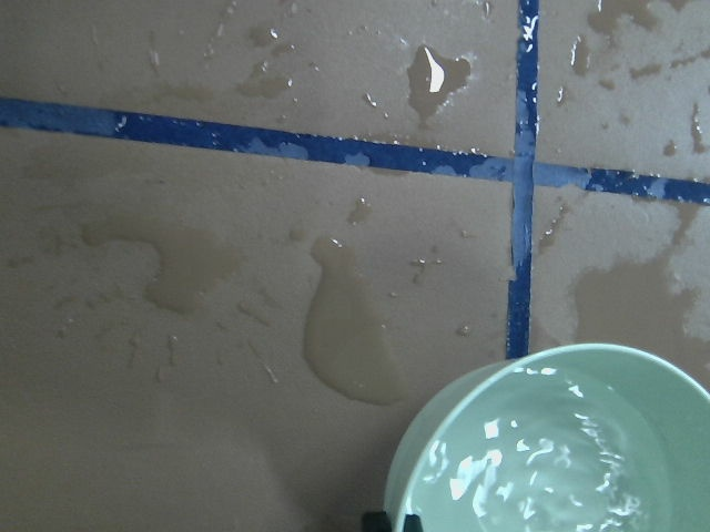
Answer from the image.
Hey, quick question: would the puddle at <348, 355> be narrow enough for the gripper if the fingers open to 2 inches? -> Yes
Going by the image alone, is the puddle on the right or the left of the bowl at <585, 437>? -> Left
Using the bowl at <585, 437> as the anchor, which vertical direction in the image is the puddle? Answer up or down. -> Up
